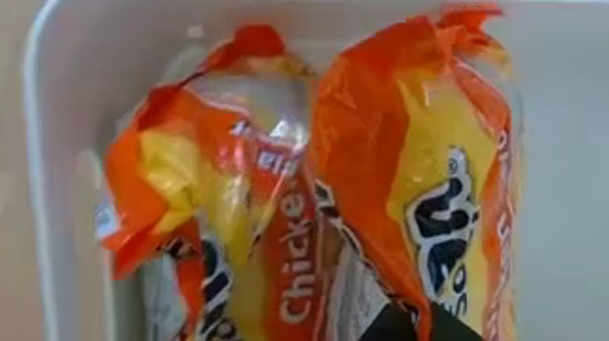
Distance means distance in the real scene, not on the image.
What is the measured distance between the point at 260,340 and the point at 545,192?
13.3 cm

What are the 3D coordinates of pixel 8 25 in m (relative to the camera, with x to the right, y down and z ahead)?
(-0.096, -0.047, 0.210)

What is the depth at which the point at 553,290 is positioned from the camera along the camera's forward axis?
0.22 meters

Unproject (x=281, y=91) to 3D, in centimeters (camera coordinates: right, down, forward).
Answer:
(-0.5, -1.9, 15.1)

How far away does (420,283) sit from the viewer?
0.10 m

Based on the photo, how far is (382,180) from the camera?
0.345 ft

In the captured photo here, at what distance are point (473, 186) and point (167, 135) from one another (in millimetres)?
70

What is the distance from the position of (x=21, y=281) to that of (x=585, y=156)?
0.21m

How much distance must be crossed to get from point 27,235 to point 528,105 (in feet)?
0.59

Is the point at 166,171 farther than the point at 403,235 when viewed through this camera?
Yes

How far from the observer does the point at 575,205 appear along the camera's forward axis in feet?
0.73

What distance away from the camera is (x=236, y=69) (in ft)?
0.52

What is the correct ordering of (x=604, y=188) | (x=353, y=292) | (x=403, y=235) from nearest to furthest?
(x=403, y=235) → (x=353, y=292) → (x=604, y=188)

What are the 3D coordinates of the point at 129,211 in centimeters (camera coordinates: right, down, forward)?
(-3.7, 0.9, 13.5)

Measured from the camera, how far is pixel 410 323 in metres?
0.09

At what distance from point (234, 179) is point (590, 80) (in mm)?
147

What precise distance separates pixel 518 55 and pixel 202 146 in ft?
0.42

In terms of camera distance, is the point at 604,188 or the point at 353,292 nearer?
the point at 353,292

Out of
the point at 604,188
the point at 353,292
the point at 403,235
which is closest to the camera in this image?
the point at 403,235

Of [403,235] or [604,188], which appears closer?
[403,235]

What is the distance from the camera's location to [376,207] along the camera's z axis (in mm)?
104

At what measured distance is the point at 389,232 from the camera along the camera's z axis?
0.336 ft

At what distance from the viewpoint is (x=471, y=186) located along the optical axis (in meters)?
0.11
